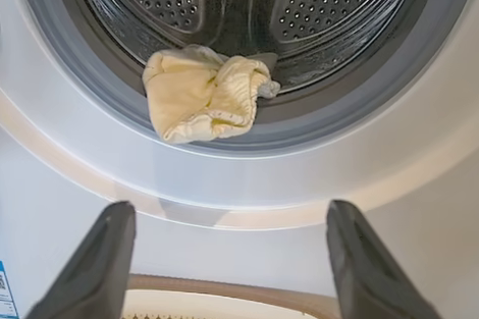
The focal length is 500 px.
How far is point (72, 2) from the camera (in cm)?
39.5
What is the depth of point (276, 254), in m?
0.506
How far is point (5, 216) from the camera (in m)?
0.503
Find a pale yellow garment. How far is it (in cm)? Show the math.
Location: (205, 88)
Opposite edges: (148, 101), (272, 81)
Size in pixels = sqrt((272 - 148)**2 + (101 - 81)**2) = 126 px
Real size ~ 11.0 cm
Distance from the camera = focal length * real size / size in pixels = 500 * 11.0 / 126 = 43.7 cm
